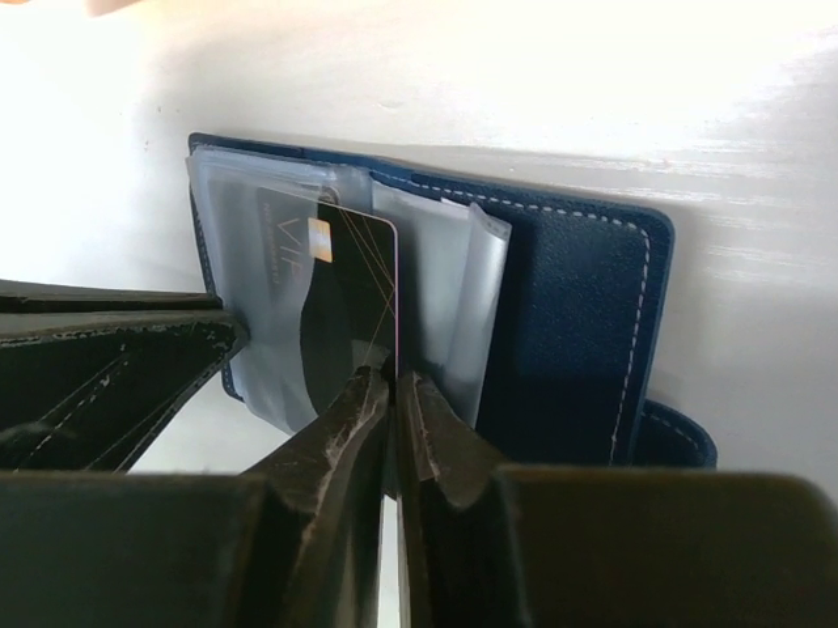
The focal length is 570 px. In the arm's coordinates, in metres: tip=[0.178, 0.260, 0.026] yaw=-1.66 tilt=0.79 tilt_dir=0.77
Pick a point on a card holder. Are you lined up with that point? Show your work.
Card holder: at (588, 255)
Where the gripper would land if lowered straight down: (402, 374)
Error right in the image ≈ 0.043 m
Error up in the image ≈ 0.039 m
Image right, in the arm's axes = (cos(yaw), sin(yaw)) = (cos(-1.66), sin(-1.66)) = (-0.089, -0.996)
Image up, in the arm's axes = (-sin(yaw), cos(yaw)) = (0.996, -0.089)
Move = error right * image right + error up * image up = 0.043 * (-0.089, -0.996) + 0.039 * (0.996, -0.089) = (0.035, -0.046) m
New position = tip + move = (0.178, 0.260) + (0.035, -0.046) = (0.213, 0.214) m
Length of the move = sqrt(0.035^2 + (-0.046)^2) = 0.058 m
Lined up (within 0.02 m)? 0.058 >= 0.02, so no
